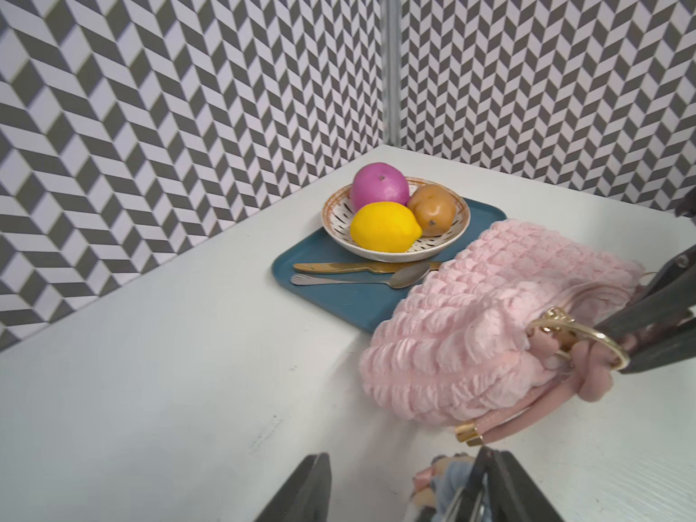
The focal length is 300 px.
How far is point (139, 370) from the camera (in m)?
0.281
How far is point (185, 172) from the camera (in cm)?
38.8
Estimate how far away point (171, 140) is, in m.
0.365
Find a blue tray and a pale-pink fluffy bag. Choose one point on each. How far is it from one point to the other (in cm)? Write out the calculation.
Blue tray: pixel (365, 303), depth: about 32.9 cm
Pale-pink fluffy bag: pixel (455, 365), depth: about 16.5 cm
Difference in the image plane: about 6.1 cm
Depth difference = 32.9 - 16.5 = 16.4 cm
Distance = sqrt(difference in the image plane^2 + depth difference^2) = sqrt(6.1^2 + 16.4^2) = 17.5 cm
